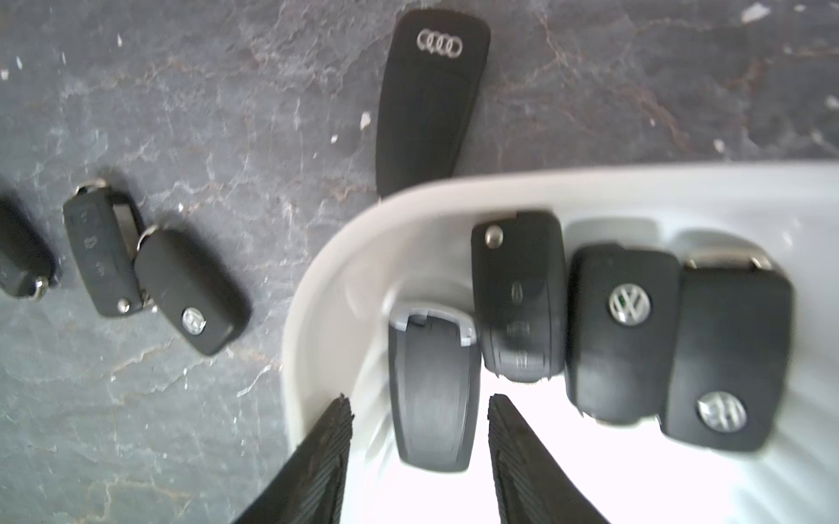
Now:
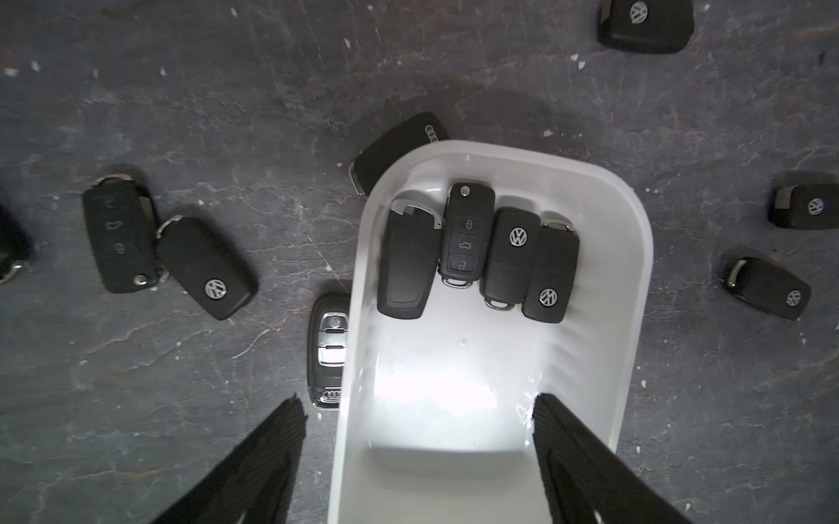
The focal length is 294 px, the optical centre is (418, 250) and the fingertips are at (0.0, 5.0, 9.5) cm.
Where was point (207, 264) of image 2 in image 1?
[181, 289]
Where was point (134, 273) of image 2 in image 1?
[118, 297]
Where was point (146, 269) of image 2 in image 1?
[128, 293]
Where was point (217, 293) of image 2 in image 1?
[195, 327]
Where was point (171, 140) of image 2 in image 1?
[141, 131]
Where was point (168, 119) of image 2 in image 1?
[134, 104]
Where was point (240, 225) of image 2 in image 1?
[223, 236]
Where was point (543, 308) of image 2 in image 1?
[714, 435]
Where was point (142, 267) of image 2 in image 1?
[123, 290]
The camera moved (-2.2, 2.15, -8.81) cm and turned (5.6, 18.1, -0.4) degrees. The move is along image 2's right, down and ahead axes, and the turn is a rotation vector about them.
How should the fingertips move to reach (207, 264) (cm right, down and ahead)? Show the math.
In image 1: (181, 289)
Lens distortion: small
With the camera's turn undone = (181, 289) rotated by (-5.6, -18.1, 0.4) degrees = (-45, 340)
Shift in x = -45 − 207 = -252 px
Pixels from centre = -45 − 418 = -463 px
Depth = (focal length × move right − pixels from centre × move ahead) / shift = (294 × (-2.2) − (-463) × (-8.81)) / (-252) = (-646.8 − 4079.03) / (-252) = -4725.83 / (-252) = 18.8 cm
Right of the camera = (x − centre x) × depth / focal length = (207 − 418) × 18.8 / 294 = -13.5 cm
Down from the camera = (y − centre y) × depth / focal length = (264 − 250) × 18.8 / 294 = 0.9 cm
From the fingertips = (right, down, depth) − fingertips = (-13.5, 0.9, 18.8) − (0.0, 5.0, 9.5) = (-13.5, -4.1, 9.3) cm
Would closing now pinch that exact spot? no
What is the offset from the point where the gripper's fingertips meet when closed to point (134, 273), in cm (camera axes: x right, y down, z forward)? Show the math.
In image 1: (118, 297)
Lens distortion: small
With the camera's turn undone = (118, 297) rotated by (-5.6, -18.1, 0.4) degrees = (-194, 361)
Shift in x = -194 − 134 = -328 px
Pixels from centre = -194 − 418 = -612 px
Depth = (focal length × move right − pixels from centre × move ahead) / shift = (294 × (-2.2) − (-612) × (-8.81)) / (-328) = (-646.8 − 5391.72) / (-328) = -6038.52 / (-328) = 18.4 cm
Right of the camera = (x − centre x) × depth / focal length = (134 − 418) × 18.4 / 294 = -17.8 cm
Down from the camera = (y − centre y) × depth / focal length = (273 − 250) × 18.4 / 294 = 1.4 cm
From the fingertips = (right, down, depth) − fingertips = (-17.8, 1.4, 18.4) − (0.0, 5.0, 9.5) = (-17.8, -3.6, 8.9) cm
Would closing now pinch that exact spot? no
